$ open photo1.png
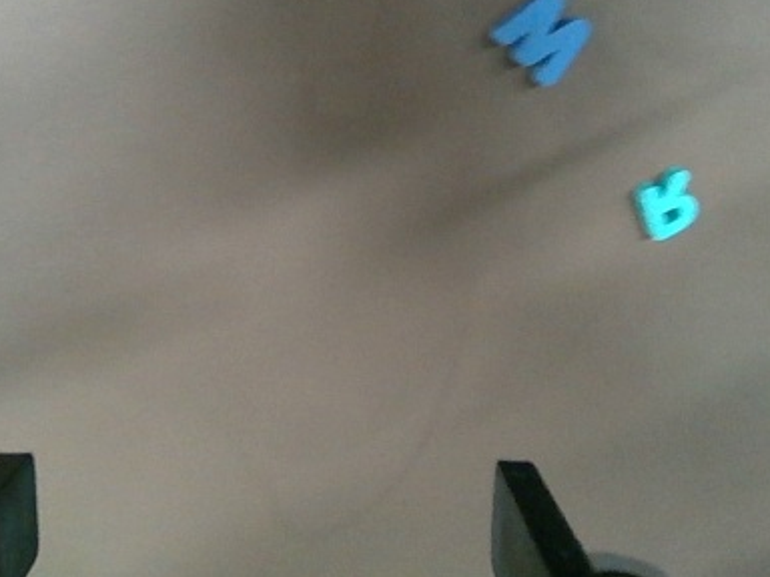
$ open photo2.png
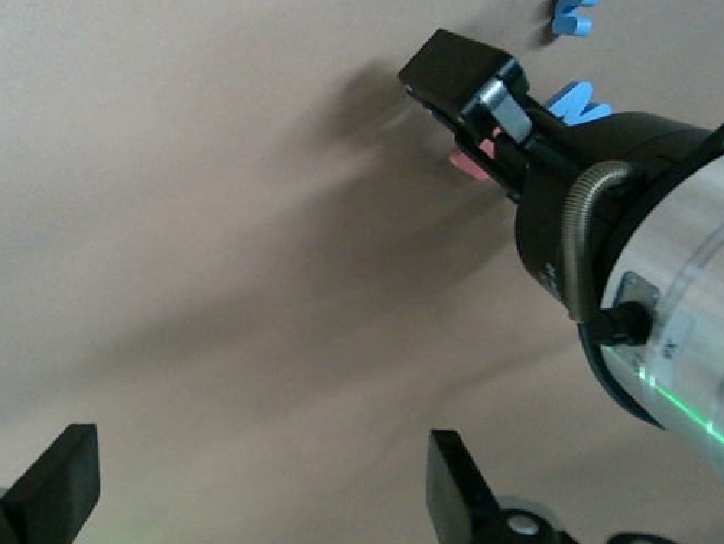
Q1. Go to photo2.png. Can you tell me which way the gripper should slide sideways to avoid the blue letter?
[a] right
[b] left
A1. [b]

